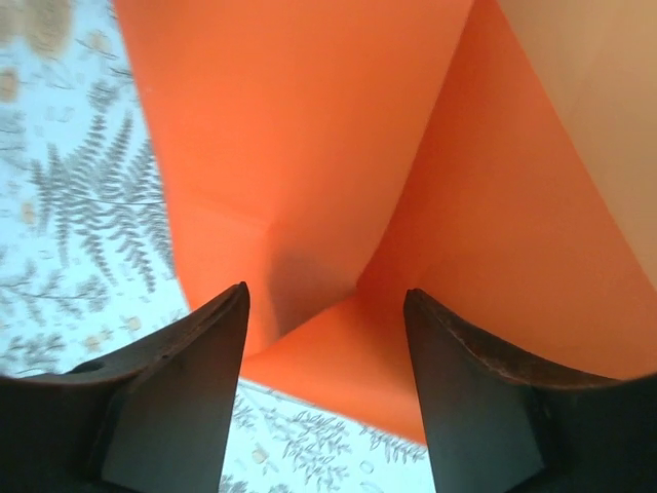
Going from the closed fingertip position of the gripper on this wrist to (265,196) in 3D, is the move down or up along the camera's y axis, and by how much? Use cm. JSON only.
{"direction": "up", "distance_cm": 3.9}

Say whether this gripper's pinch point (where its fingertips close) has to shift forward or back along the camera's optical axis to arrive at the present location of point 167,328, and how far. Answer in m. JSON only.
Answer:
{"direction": "back", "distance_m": 0.047}

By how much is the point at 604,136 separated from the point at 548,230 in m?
0.038

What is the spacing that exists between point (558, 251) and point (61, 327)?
0.971 feet

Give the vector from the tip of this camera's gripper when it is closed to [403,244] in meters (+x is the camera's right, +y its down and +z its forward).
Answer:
(0.032, -0.019, 0.019)

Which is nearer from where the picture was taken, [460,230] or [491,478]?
[491,478]

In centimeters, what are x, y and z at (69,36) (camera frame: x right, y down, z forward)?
(-15.1, -12.0, 23.0)

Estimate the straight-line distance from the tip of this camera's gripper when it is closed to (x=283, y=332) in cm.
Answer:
4.9

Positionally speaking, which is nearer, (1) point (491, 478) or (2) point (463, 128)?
(1) point (491, 478)

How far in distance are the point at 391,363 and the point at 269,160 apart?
100mm

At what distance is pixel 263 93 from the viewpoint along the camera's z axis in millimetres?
168

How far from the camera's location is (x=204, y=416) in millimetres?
100

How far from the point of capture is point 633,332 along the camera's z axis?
14.6cm

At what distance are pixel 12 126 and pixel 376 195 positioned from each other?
24.9 centimetres

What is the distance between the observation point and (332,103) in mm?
159

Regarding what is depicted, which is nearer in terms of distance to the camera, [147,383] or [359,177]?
[147,383]

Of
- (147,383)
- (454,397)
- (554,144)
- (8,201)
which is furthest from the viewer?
(8,201)

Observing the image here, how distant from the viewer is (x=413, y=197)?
0.536ft

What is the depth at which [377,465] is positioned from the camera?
0.641ft

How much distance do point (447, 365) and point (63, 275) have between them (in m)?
0.260

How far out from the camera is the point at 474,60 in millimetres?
148

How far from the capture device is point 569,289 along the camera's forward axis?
0.151 m

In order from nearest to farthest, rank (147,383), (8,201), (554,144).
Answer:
(147,383) < (554,144) < (8,201)

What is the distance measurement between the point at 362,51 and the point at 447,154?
5.1 centimetres

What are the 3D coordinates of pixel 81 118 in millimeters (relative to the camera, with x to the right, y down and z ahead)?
(-147, -74, 235)

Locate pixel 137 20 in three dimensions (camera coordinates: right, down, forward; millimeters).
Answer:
(-90, -105, 186)

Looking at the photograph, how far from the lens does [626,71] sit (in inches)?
5.45
